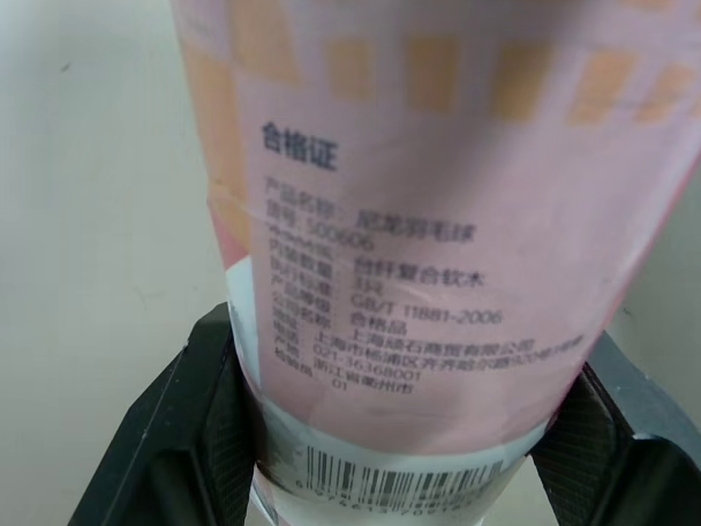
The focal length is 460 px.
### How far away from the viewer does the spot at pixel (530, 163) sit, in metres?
Around 0.044 metres

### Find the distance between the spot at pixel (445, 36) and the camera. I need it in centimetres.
Around 3.8 centimetres

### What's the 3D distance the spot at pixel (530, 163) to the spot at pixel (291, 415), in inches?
Around 1.7 inches

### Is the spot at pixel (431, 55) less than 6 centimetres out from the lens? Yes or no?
Yes

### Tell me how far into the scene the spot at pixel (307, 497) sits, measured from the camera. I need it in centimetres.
Around 6.9 centimetres

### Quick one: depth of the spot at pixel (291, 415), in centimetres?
Around 6.0 centimetres

